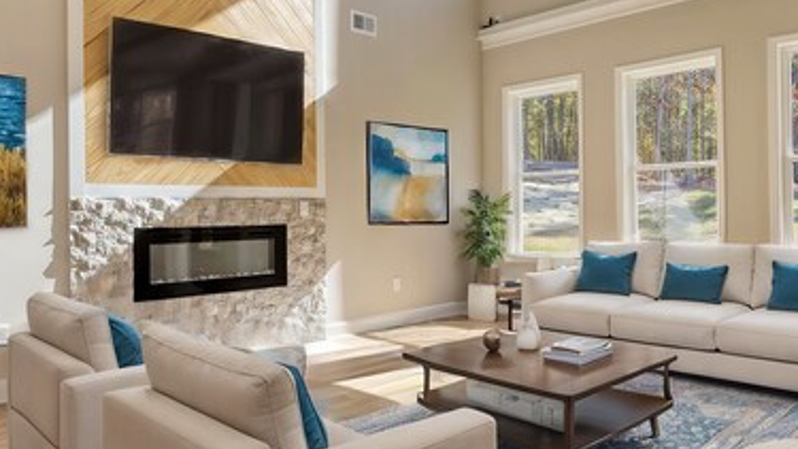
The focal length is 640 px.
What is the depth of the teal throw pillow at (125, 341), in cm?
243.2
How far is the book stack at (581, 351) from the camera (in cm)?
332.8
